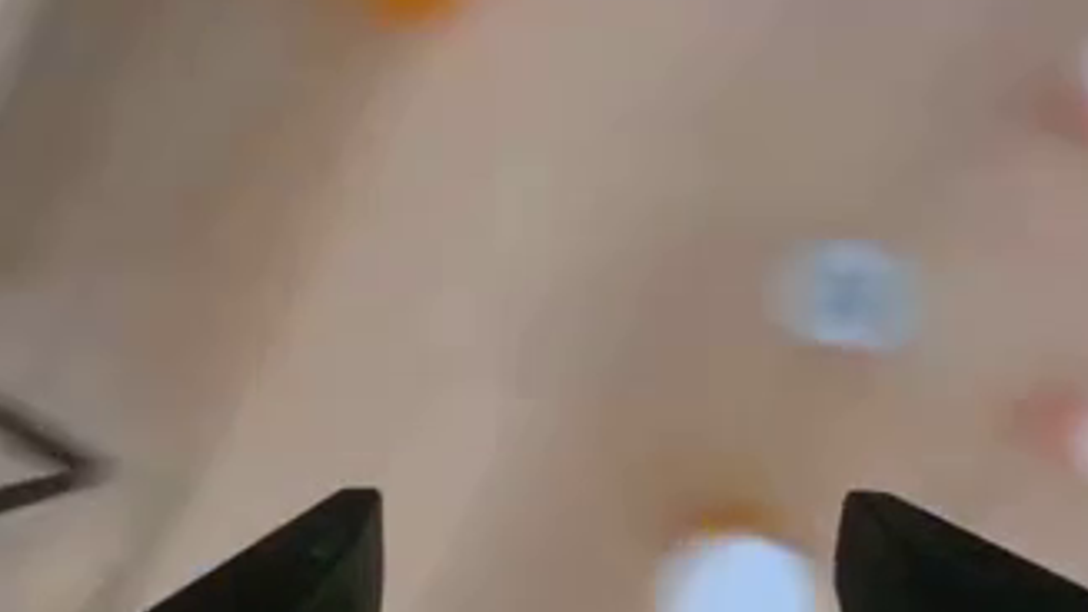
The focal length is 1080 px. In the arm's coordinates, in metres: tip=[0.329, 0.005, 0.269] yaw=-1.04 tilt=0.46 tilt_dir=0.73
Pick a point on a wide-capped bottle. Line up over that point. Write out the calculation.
Wide-capped bottle: at (736, 607)
Where the gripper would land: (611, 506)
Error right in the picture ~ 0.036 m
Error up in the picture ~ -0.028 m
Picture right, in the arm's axes = (cos(yaw), sin(yaw)) = (cos(-1.04), sin(-1.04)) = (0.506, -0.862)
Picture up, in the arm's axes = (-sin(yaw), cos(yaw)) = (0.862, 0.506)
Move = error right * picture right + error up * picture up = 0.036 * (0.506, -0.862) + (-0.028) * (0.862, 0.506) = (-0.006, -0.045) m
Goal = tip + move = (0.329, 0.005) + (-0.006, -0.045) = (0.323, -0.040) m
Length of the move = sqrt((-0.006)**2 + (-0.045)**2) = 0.045 m
Lined up before the move (within 0.02 m)? 0.045 >= 0.02, so no
